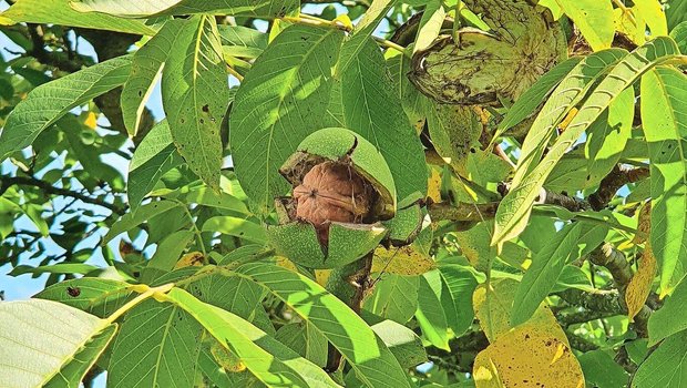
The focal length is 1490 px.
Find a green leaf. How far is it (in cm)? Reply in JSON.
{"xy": [572, 133], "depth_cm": 56.3}
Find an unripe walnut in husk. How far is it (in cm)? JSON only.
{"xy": [334, 201], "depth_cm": 65.8}
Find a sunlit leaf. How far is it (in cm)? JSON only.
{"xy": [280, 108], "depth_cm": 68.3}
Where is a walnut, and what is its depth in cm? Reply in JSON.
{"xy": [331, 196], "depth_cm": 65.8}
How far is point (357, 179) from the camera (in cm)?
66.6
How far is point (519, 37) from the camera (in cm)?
70.5
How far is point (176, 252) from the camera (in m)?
0.974
